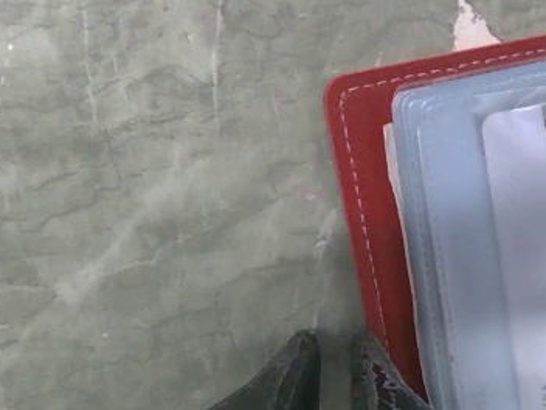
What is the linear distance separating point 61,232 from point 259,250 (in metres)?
0.040

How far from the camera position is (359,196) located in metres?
0.143

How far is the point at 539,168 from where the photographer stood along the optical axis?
13.0 cm

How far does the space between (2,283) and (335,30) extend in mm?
83

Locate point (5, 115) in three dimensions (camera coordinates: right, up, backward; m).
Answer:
(-0.049, 0.016, -0.133)

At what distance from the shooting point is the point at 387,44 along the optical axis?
138 mm

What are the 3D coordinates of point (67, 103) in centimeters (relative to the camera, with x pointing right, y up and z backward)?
(-3.8, 1.9, -13.4)

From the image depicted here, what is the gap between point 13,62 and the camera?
131 millimetres

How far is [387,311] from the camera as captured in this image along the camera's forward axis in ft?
0.486

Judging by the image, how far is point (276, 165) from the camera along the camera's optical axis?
141 millimetres

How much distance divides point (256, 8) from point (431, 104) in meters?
0.039

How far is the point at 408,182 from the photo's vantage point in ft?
0.440

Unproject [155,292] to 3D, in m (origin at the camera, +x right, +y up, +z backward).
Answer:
(-0.024, -0.019, -0.144)

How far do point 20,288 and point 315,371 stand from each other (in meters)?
0.062

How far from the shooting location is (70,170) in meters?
0.136

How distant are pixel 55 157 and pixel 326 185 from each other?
5.3cm

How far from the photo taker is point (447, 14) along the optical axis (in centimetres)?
13.8

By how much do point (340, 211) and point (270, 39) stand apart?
0.124 ft
